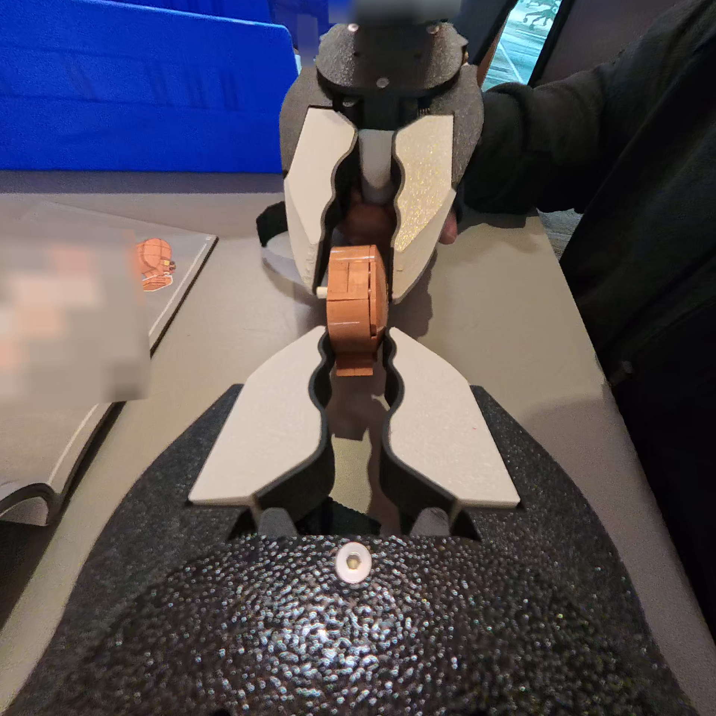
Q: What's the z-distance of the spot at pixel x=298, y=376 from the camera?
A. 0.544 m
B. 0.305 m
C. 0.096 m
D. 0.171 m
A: C
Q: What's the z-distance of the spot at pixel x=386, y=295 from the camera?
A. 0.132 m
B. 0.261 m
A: A
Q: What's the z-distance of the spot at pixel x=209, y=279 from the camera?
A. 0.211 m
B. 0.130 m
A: A
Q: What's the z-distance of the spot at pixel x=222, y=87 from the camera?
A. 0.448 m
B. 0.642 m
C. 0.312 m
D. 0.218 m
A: D
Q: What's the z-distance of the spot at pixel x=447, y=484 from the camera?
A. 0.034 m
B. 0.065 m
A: B
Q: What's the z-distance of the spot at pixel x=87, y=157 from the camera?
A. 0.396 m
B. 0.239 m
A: B
